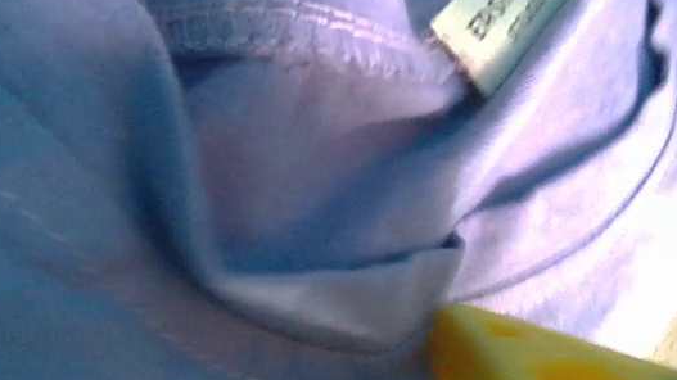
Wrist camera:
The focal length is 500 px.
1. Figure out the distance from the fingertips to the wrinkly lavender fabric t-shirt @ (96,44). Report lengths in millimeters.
61 millimeters
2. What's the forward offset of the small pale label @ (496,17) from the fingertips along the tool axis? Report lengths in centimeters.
5.8 centimeters
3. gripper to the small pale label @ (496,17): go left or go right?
Right
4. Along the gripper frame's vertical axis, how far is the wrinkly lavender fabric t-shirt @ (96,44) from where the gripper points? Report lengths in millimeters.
52 millimeters up
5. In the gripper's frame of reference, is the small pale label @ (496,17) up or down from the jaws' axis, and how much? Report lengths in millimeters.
45 millimeters up
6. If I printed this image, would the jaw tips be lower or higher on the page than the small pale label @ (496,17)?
Lower
